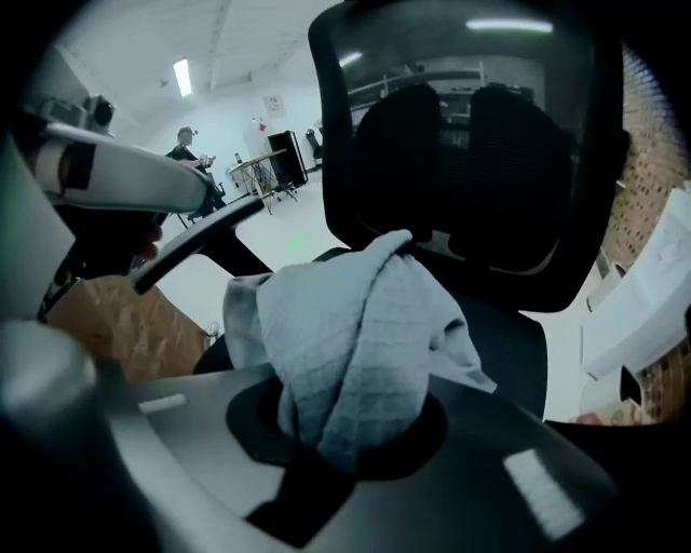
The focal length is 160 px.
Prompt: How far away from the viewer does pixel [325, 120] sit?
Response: 22.9 centimeters

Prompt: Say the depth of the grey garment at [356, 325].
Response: 7.0 centimeters

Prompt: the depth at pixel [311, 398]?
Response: 6.3 centimeters

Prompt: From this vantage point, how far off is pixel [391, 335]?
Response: 6.7 centimeters

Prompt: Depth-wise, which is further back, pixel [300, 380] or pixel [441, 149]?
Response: pixel [441, 149]

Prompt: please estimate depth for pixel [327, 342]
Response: 6.8 centimeters

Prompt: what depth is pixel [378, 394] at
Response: 5.8 centimeters

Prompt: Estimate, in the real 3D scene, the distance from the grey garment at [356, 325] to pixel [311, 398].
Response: 4.0 centimeters

